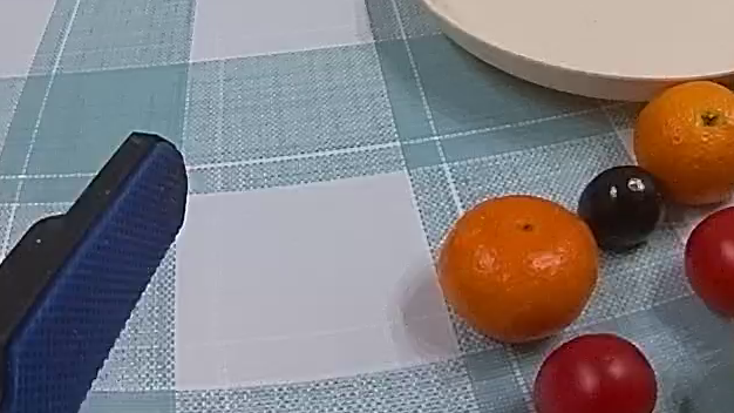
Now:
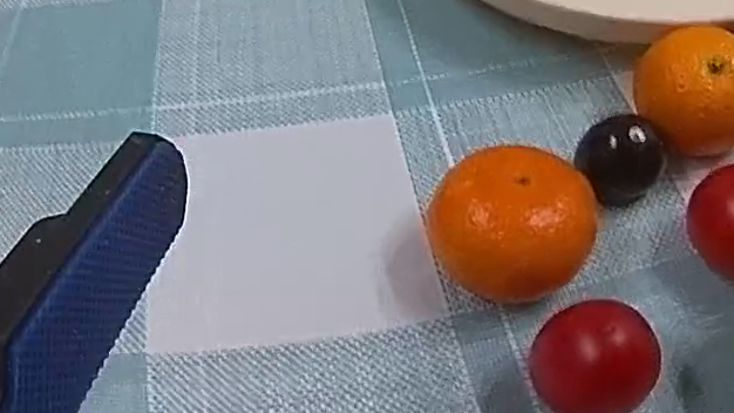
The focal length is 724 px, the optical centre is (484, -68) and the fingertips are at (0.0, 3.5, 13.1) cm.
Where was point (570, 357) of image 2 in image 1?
[572, 387]
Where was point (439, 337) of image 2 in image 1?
[451, 375]
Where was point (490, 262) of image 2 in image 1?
[497, 304]
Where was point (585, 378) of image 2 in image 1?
[586, 407]
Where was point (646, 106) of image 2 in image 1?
[645, 158]
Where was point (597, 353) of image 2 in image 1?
[596, 383]
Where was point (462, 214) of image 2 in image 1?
[470, 259]
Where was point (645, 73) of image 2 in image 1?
[644, 128]
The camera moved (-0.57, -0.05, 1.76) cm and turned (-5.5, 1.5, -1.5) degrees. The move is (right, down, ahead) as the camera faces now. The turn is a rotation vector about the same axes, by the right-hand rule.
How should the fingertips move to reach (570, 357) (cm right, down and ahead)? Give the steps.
In image 1: (572, 387)
Lens distortion: too large to triangulate
Estimated depth ~ 14.5 cm
Right of the camera ~ 2.0 cm
Down from the camera ~ 9.8 cm
From the fingertips = (right, down, depth) - fingertips = (2.0, 9.8, 14.5) - (0.0, 3.5, 13.1) = (2.0, 6.3, 1.4) cm
Between the fingers? no
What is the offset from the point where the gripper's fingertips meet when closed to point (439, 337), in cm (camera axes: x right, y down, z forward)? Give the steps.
In image 1: (451, 375)
Lens distortion: too large to triangulate
Estimated depth ~ 17.9 cm
Right of the camera ~ -1.3 cm
Down from the camera ~ 11.3 cm
From the fingertips = (right, down, depth) - fingertips = (-1.3, 11.3, 17.9) - (0.0, 3.5, 13.1) = (-1.3, 7.8, 4.8) cm
Between the fingers? no
